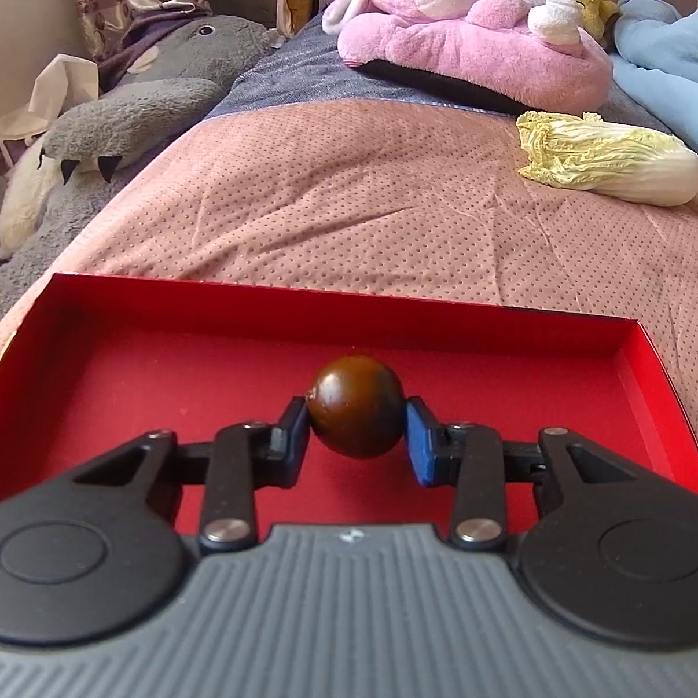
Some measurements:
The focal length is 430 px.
Vertical direction in the photo, the dark brown round fruit at (x=354, y=405) to the grey plush toy at (x=144, y=102): up.
The way the grey plush toy at (x=144, y=102) must go, vertically in the frame, to land at the shallow red tray at (x=243, y=304) is down.
the shallow red tray at (x=243, y=304) is the destination; in depth from the camera, the pink plush toy at (x=469, y=21) goes closer
Left/right direction to push the dark brown round fruit at (x=354, y=405) to the grey plush toy at (x=144, y=102): left.
toward the pink plush toy at (x=469, y=21), the camera-relative depth direction for the grey plush toy at (x=144, y=102): closer
toward the dark brown round fruit at (x=354, y=405), the camera-relative depth direction for the grey plush toy at (x=144, y=102): closer
